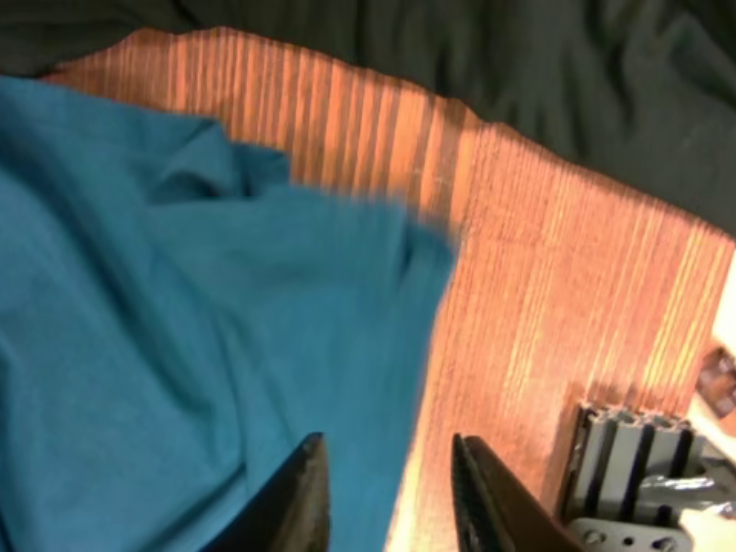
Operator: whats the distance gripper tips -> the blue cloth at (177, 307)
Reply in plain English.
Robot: Distance is 20.5 cm.
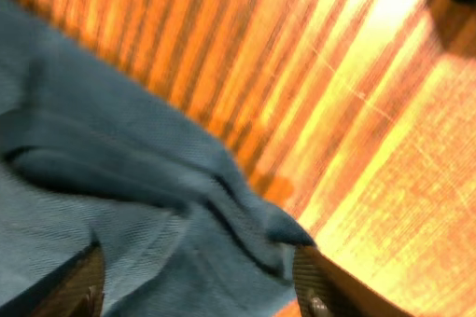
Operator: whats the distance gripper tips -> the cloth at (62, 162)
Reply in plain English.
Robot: Distance is 6.0 cm.
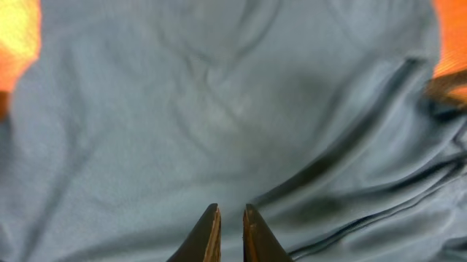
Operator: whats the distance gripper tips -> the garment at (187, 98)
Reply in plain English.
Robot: Distance is 16.6 cm.
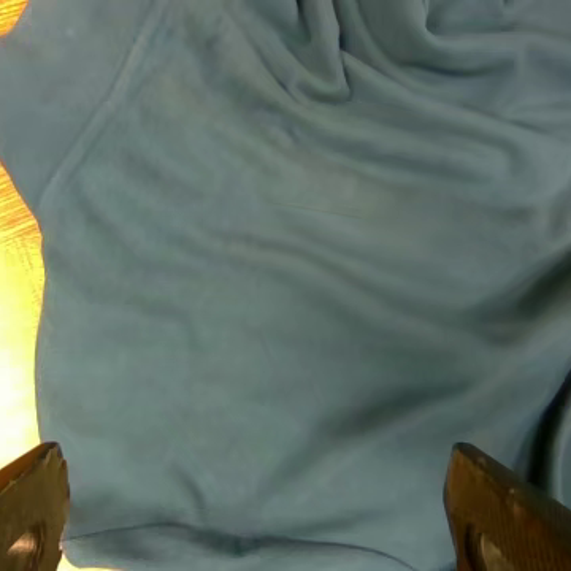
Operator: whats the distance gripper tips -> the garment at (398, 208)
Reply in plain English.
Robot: Distance is 22.7 cm.
